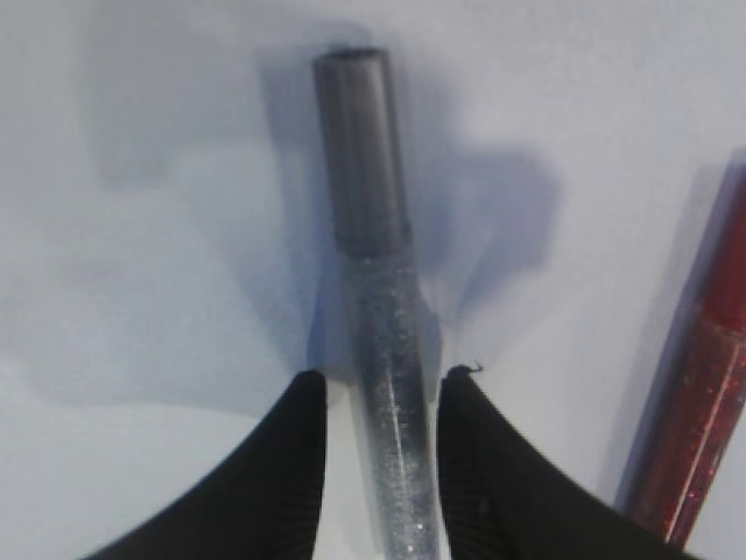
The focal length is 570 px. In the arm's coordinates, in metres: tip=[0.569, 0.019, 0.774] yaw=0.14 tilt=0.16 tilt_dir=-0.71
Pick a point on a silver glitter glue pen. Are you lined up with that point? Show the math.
Silver glitter glue pen: at (378, 340)
Spot straight below the gripper: (383, 412)
Gap right in the picture ~ -0.002 m
Gap up in the picture ~ 0.017 m
Picture right, in the arm's axes = (cos(yaw), sin(yaw)) = (cos(0.14), sin(0.14)) = (0.990, 0.140)
Picture up, in the arm's axes = (-sin(yaw), cos(yaw)) = (-0.140, 0.990)
Move = gap right * picture right + gap up * picture up = -0.002 * (0.990, 0.140) + 0.017 * (-0.140, 0.990) = (-0.004, 0.017) m
New position = tip + move = (0.569, 0.019) + (-0.004, 0.017) = (0.565, 0.036) m
Length of the move = sqrt((-0.004)**2 + 0.017**2) = 0.017 m
Lined up (within 0.02 m)? 0.017 < 0.02, so yes
